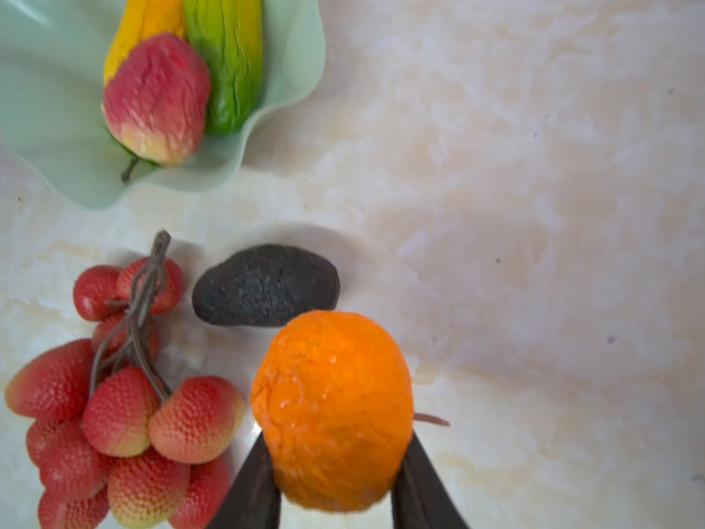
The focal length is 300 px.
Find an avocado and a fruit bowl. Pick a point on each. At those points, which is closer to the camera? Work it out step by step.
Avocado: pixel (275, 281), depth ≈ 16.4 cm
Fruit bowl: pixel (40, 61), depth ≈ 20.4 cm
Depths: 16.4 < 20.4
Closer to the camera: avocado
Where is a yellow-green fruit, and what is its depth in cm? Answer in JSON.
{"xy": [222, 23], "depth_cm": 18.4}
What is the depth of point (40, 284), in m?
0.238
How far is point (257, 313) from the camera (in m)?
0.167
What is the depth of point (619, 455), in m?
0.174
